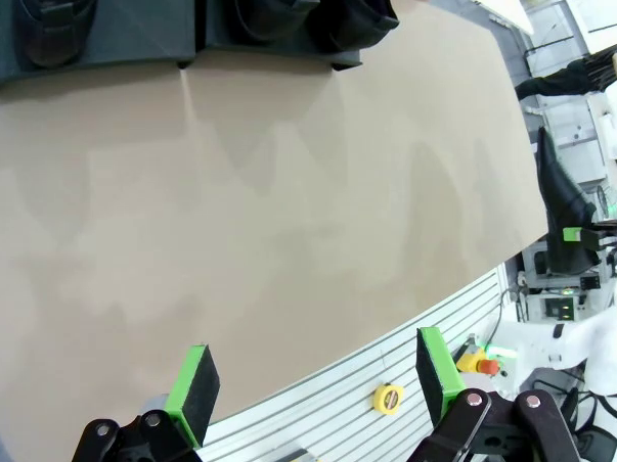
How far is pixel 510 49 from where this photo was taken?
3.190 m

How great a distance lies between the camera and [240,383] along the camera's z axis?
0.386 meters

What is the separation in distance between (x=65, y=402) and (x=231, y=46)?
0.401 metres

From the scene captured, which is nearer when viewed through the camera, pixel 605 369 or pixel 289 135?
pixel 289 135

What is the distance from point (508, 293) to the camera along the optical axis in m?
0.974

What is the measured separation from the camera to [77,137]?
1.043 ft

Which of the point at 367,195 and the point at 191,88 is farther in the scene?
the point at 367,195

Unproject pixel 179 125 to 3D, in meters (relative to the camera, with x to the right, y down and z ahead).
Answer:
(-0.141, -0.117, 0.381)

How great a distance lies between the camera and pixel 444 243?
0.605 meters

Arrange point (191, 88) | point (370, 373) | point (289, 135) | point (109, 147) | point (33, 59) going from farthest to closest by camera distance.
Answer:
point (370, 373) > point (289, 135) > point (191, 88) > point (109, 147) > point (33, 59)

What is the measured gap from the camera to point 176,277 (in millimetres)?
363

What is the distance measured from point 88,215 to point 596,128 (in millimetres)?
2551

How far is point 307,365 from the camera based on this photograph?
17.14 inches

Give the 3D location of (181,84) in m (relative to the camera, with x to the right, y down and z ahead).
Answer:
(-0.144, -0.167, 0.384)

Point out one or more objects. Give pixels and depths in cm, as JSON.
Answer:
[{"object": "stand", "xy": [115, 56], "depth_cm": 28.6}, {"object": "small yellow tape roll", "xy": [388, 399], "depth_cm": 65.6}]

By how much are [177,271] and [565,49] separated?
14.983ft

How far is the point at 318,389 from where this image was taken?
599 mm

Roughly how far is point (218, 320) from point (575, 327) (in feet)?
2.634
